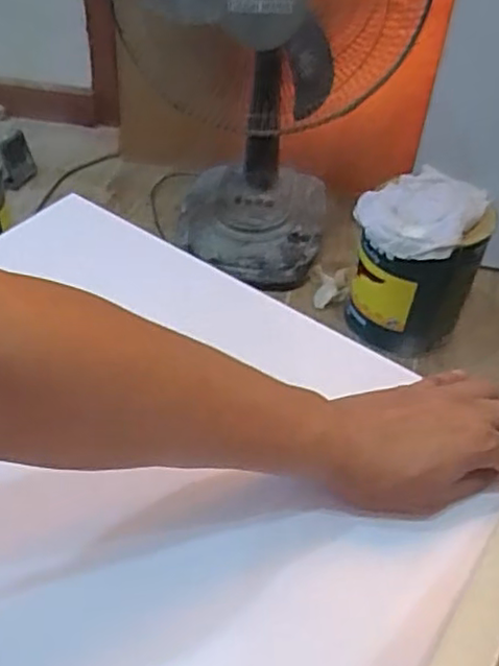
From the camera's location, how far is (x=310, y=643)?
0.372m

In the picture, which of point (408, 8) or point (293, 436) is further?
point (408, 8)

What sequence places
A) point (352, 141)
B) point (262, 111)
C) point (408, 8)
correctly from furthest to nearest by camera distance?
1. point (352, 141)
2. point (262, 111)
3. point (408, 8)

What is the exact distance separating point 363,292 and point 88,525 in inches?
25.72

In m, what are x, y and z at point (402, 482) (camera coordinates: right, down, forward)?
(0.088, 0.089, 0.411)

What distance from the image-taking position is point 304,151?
4.381ft

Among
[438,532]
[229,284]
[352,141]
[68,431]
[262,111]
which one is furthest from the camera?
[352,141]

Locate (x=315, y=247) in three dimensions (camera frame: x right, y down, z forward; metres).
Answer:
(0.105, -0.141, 1.158)

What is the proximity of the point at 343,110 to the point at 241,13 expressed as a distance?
0.210 metres

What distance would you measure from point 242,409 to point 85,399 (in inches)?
3.88

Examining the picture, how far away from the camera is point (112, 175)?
134.2 centimetres

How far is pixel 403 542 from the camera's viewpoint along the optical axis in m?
0.428

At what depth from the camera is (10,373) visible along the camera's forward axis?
254 mm

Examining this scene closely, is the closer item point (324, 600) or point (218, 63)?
point (324, 600)

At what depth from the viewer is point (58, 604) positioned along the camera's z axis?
1.256 ft

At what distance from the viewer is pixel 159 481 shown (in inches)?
17.39

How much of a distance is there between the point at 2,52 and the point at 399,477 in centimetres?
145.3

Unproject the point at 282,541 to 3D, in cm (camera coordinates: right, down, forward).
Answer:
(1.9, 13.0, 42.1)

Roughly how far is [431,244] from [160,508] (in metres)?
0.566

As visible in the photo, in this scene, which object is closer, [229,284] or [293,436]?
[293,436]

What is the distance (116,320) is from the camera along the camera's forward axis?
30.1cm

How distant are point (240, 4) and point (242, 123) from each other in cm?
19.5

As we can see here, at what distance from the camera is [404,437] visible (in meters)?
0.414
